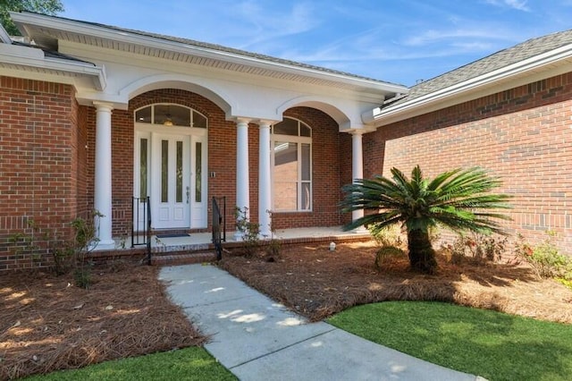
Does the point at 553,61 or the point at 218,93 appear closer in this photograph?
the point at 553,61

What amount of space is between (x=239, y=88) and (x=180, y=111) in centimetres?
184

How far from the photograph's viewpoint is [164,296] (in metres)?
4.11

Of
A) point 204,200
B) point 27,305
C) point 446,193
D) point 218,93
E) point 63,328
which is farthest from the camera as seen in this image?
point 204,200

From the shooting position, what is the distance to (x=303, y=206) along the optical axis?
981 cm

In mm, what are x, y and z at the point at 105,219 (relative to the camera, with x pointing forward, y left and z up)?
(5930, 3131, -502)

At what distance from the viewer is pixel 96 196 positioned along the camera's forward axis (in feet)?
19.5

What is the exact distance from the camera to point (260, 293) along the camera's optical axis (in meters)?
4.34

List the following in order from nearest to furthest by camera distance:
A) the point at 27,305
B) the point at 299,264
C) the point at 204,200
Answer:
the point at 27,305 < the point at 299,264 < the point at 204,200

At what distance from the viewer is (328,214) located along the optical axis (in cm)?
1006

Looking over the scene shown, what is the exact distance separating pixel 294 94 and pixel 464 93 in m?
3.42

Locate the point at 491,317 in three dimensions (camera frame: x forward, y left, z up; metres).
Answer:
(3.61, -2.16, -1.33)

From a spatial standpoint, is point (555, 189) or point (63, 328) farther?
point (555, 189)

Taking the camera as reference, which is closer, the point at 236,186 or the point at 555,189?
the point at 555,189

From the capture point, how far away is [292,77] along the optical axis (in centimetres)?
737

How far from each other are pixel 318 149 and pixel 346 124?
1.56 metres

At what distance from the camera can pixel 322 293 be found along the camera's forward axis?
4.09 meters

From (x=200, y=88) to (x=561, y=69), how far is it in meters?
6.05

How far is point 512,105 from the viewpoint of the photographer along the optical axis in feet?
19.2

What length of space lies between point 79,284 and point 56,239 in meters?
1.19

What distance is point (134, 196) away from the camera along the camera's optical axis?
7602 millimetres

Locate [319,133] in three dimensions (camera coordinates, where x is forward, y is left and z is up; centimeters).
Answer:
(999, -98, 165)

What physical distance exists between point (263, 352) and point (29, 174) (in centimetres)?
451
